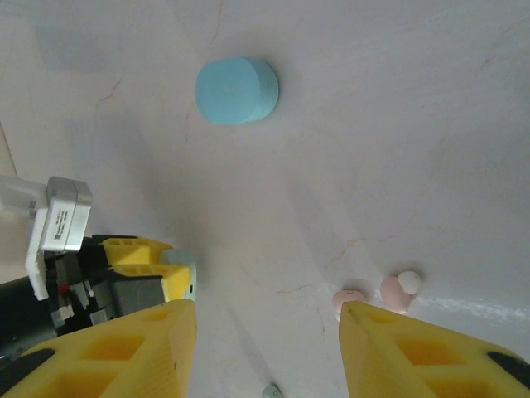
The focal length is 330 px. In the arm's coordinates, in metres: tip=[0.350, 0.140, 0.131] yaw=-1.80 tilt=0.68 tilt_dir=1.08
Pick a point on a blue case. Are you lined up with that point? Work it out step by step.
Blue case: pixel (238, 90)
Where the gripper would land if lowered vertically: (397, 210)
Error right in the image ≈ -0.095 m
Error up in the image ≈ 0.063 m
Image right, in the arm's axes = (cos(yaw), sin(yaw)) = (cos(-1.80), sin(-1.80)) = (-0.227, -0.974)
Image up, in the arm's axes = (-sin(yaw), cos(yaw)) = (0.974, -0.227)
Move = error right * image right + error up * image up = -0.095 * (-0.227, -0.974) + 0.063 * (0.974, -0.227) = (0.083, 0.078) m
New position = tip + move = (0.350, 0.140) + (0.083, 0.078) = (0.433, 0.218) m
Distance to move = sqrt(0.083^2 + 0.078^2) = 0.114 m
Lined up (within 0.02 m)? 0.114 >= 0.02, so no
